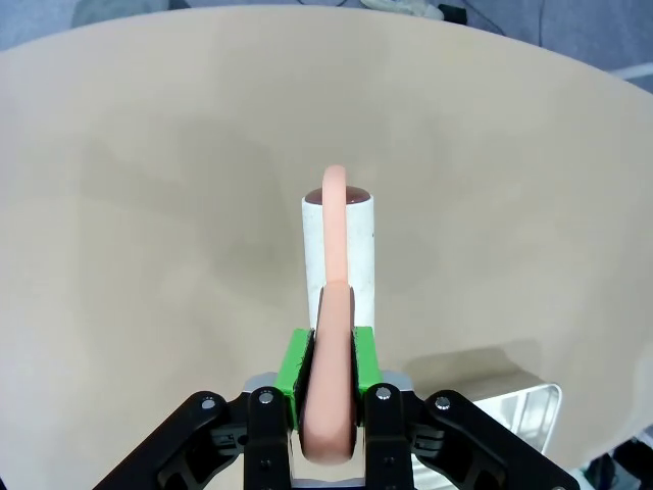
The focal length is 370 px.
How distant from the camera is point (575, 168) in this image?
0.35m

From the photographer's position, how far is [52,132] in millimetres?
254

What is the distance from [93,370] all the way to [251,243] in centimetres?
19.8

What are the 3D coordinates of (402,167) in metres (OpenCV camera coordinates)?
(0.067, -0.072, 0.312)

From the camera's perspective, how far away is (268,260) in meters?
0.30

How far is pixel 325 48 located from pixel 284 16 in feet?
0.16

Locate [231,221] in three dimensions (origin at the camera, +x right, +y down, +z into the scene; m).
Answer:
(-0.077, -0.024, 0.294)

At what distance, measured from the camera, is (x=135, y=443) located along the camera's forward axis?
306mm

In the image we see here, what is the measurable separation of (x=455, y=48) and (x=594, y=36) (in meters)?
1.75

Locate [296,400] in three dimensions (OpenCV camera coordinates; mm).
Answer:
(-10, 49, 115)

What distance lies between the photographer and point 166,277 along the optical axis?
0.954ft

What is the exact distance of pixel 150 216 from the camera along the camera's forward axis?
28.2 cm

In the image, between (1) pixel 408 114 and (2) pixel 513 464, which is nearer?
(2) pixel 513 464

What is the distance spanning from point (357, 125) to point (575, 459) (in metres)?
0.60

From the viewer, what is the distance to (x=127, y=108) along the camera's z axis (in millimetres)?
265

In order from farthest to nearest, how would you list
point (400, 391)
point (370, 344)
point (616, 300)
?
point (616, 300), point (370, 344), point (400, 391)

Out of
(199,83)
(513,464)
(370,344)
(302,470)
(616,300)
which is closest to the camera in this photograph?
(513,464)

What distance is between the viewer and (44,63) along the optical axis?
0.789 feet

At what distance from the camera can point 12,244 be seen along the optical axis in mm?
259

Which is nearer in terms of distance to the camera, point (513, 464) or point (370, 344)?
point (513, 464)

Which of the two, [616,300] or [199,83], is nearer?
[199,83]

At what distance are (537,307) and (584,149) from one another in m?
0.19

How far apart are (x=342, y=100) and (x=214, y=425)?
270 millimetres
